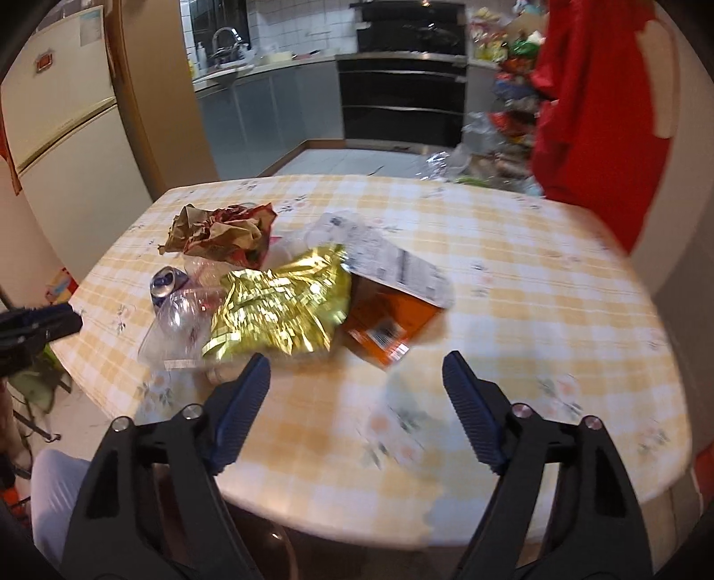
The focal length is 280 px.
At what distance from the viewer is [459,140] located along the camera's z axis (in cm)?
167.6

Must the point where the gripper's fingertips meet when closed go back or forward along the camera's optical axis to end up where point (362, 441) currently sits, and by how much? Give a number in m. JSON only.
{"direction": "forward", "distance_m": 0.090}

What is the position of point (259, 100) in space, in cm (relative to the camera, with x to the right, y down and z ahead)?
(-60.4, -114.7, 134.0)

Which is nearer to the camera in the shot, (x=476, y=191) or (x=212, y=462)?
(x=212, y=462)

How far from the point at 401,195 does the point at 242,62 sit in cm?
240.4

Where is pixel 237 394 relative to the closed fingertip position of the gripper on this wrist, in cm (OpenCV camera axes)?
(-4.2, 0.0, -4.8)

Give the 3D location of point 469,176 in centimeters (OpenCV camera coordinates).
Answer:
(56.7, -55.7, 123.9)

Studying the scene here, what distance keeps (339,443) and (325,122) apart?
2193mm

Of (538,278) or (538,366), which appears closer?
(538,366)

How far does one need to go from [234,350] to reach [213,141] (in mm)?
1389

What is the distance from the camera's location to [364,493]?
7.31 inches

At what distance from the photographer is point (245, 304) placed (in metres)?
0.223

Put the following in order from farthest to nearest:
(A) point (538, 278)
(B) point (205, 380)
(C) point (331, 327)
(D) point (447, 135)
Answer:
(D) point (447, 135), (A) point (538, 278), (B) point (205, 380), (C) point (331, 327)

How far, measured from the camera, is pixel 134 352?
0.288 m

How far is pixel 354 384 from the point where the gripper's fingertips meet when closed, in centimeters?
14.4

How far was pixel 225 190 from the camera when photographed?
58.6cm

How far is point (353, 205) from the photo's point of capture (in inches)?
18.85

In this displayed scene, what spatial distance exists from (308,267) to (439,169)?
1241 millimetres

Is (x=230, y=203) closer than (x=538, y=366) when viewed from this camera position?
No

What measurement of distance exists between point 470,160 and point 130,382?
157.1 centimetres

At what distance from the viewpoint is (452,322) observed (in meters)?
0.300

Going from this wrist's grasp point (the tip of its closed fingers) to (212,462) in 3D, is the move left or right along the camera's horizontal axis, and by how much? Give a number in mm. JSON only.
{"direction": "left", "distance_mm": 42}

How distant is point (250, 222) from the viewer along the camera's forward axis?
29.4cm

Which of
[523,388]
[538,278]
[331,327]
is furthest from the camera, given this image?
[538,278]

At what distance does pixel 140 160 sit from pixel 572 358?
53.62 inches

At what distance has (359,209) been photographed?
18.41 inches

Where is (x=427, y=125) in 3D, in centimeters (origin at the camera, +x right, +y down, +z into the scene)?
(49.6, -114.2, 167.6)
